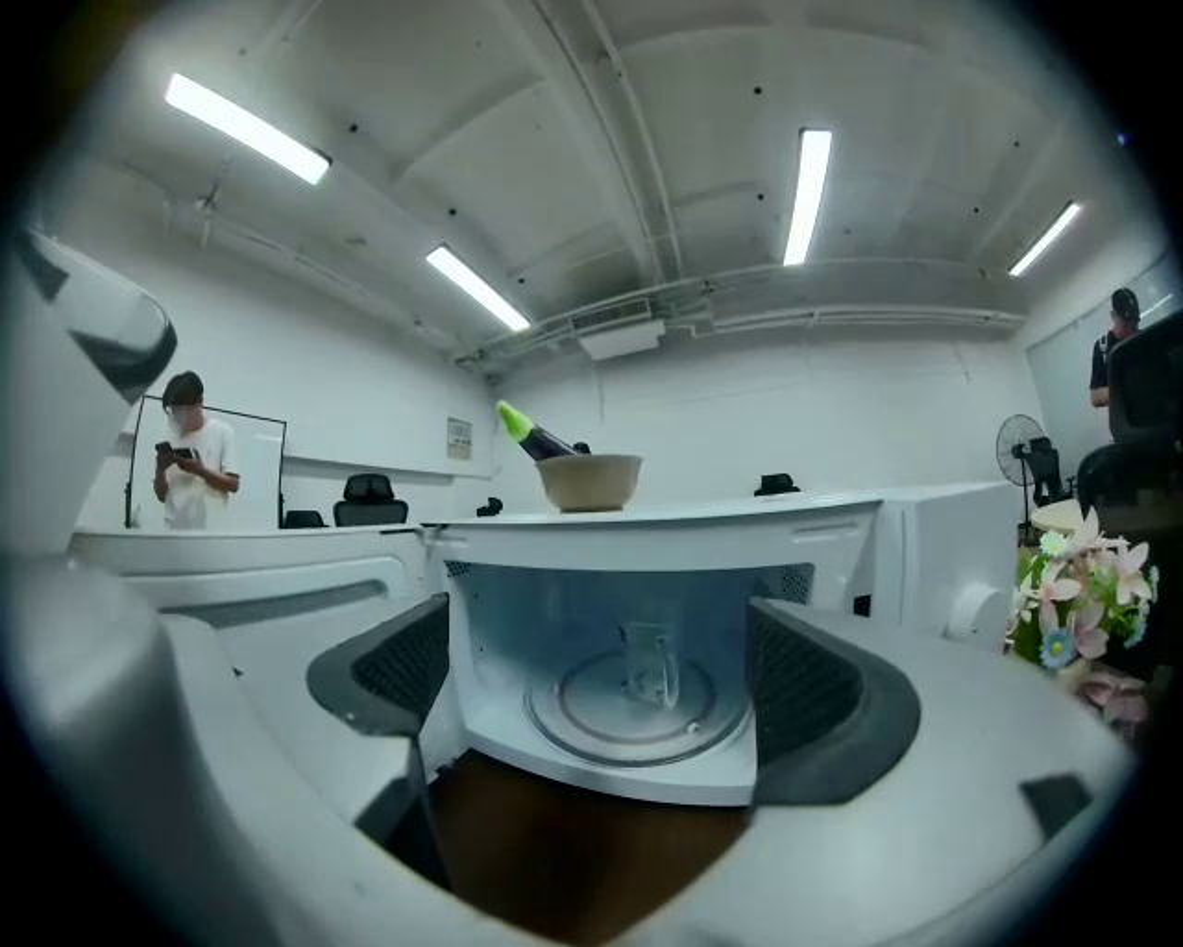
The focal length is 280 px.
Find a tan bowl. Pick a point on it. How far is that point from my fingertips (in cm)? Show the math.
Where the fingertips would meet: at (574, 601), depth ≈ 10.7 cm
Tan bowl: at (577, 481), depth ≈ 28.2 cm
Forward = object depth - fingertip depth = 28.2 - 10.7 = 17.5 cm
Right of the fingertips ≈ -0.7 cm
Down from the fingertips ≈ -4.1 cm
Total distance = √(forward² + right² + down²) = √(17.5² + (-0.7)² + (-4.1)²) = 18.0 cm
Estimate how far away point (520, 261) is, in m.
2.588
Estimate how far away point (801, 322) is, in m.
2.507
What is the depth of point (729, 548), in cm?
18.1
